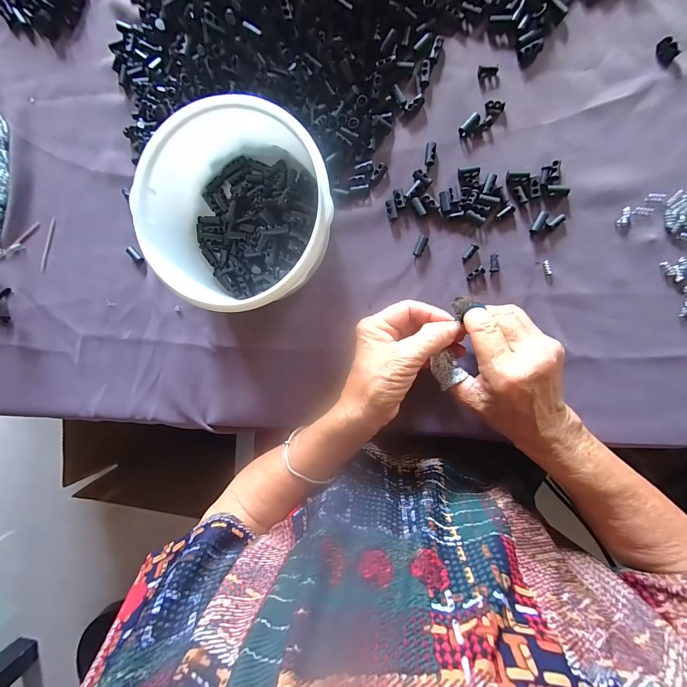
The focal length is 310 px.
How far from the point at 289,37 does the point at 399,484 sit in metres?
0.401

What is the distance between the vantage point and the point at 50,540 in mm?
1460

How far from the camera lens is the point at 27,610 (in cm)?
135.9

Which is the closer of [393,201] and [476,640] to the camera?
[476,640]

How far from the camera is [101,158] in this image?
13.21 inches

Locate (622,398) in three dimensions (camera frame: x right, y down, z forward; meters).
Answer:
(0.254, 0.050, 0.280)

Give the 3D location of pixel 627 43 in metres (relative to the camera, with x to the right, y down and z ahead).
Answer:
(0.239, -0.252, 0.258)

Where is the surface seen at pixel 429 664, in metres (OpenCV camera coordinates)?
(0.041, 0.154, 0.148)

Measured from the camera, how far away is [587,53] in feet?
0.865

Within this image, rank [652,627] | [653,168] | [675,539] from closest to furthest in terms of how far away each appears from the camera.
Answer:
[652,627]
[675,539]
[653,168]

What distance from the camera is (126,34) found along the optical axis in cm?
31.2

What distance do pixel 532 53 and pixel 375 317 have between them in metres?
0.264

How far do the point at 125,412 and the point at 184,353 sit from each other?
4.03 inches

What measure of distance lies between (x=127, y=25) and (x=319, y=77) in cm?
22.0

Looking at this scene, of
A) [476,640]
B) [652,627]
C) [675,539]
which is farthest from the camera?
[675,539]

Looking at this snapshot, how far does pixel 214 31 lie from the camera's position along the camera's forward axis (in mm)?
256

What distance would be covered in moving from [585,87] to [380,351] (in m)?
0.290

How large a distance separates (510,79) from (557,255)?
162 millimetres

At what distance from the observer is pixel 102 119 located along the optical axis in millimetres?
328

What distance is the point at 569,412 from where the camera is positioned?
243 mm

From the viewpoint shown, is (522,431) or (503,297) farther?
(503,297)

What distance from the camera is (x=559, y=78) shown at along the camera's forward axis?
0.878 feet

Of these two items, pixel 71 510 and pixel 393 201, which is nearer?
pixel 393 201
